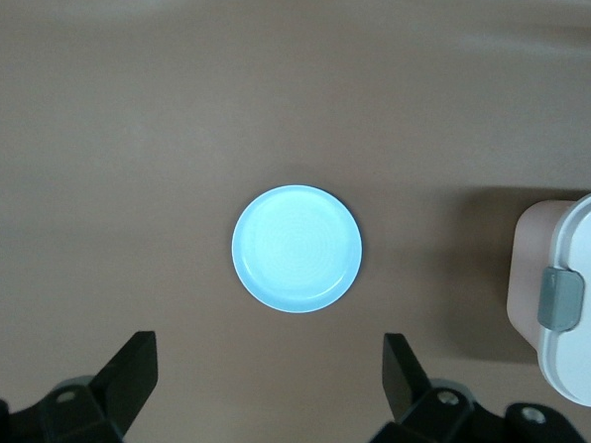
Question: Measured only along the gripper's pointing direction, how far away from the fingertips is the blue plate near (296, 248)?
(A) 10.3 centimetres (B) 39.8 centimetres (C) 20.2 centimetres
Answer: B

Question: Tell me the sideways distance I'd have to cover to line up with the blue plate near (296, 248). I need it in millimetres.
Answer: 14 millimetres right

